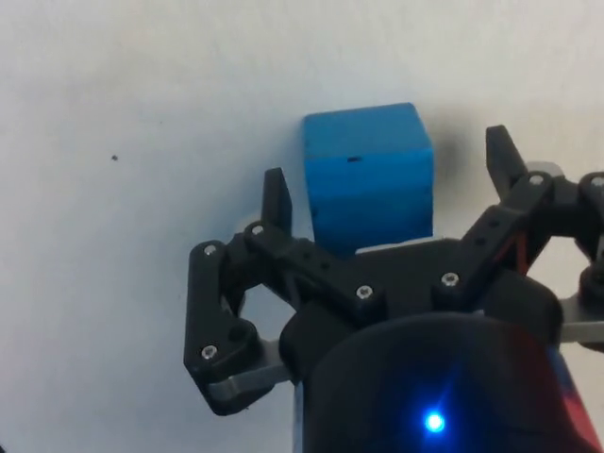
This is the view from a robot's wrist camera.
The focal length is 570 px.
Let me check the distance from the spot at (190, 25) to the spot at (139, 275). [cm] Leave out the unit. 13.9
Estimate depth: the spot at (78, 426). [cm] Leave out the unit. 38.9
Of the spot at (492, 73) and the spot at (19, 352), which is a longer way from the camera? spot at (19, 352)
